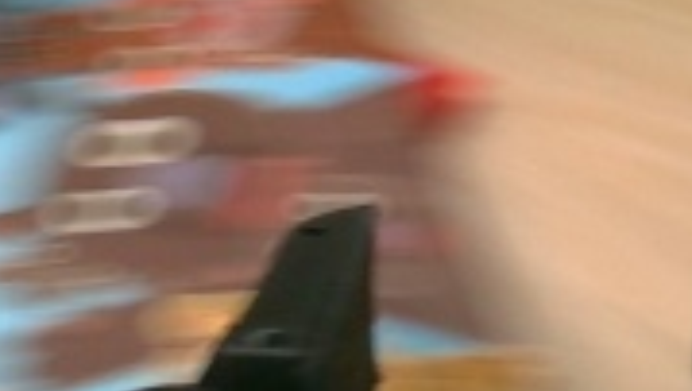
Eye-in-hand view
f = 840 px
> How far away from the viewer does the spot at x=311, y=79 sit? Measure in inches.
It's about 6.6 inches away.
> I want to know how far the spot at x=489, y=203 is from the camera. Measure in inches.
7.2 inches.
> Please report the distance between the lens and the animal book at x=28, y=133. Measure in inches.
Roughly 6.5 inches.
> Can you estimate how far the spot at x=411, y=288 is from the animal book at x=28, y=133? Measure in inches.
Close to 3.1 inches.
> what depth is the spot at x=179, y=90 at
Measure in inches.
Approximately 6.6 inches.
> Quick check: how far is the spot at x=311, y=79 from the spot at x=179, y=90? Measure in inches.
About 1.0 inches, straight-line.
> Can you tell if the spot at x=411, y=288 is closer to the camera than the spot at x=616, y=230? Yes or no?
Yes.
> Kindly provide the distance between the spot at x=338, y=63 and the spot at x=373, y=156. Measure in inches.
roughly 1.0 inches
